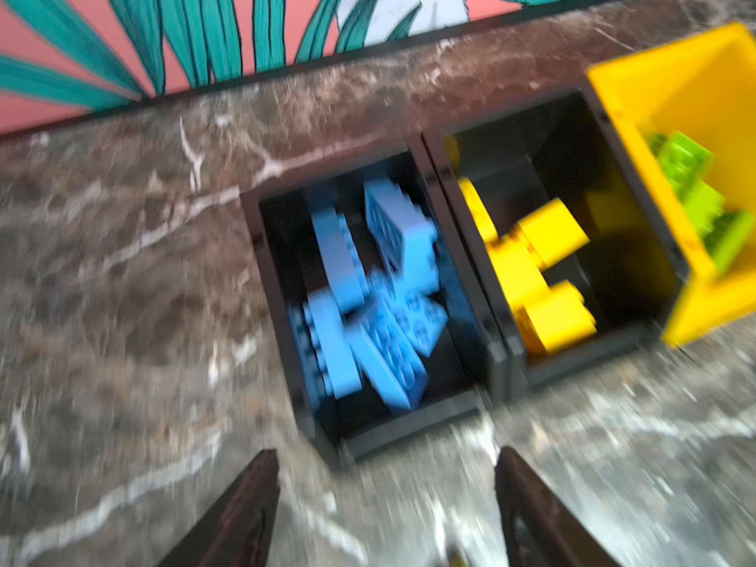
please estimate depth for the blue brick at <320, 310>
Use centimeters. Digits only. 23.0
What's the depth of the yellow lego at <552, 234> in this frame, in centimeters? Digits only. 24.1
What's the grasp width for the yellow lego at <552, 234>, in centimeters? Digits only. 4.1
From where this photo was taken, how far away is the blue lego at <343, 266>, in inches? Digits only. 8.5
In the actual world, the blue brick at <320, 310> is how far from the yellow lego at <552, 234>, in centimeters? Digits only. 17.8
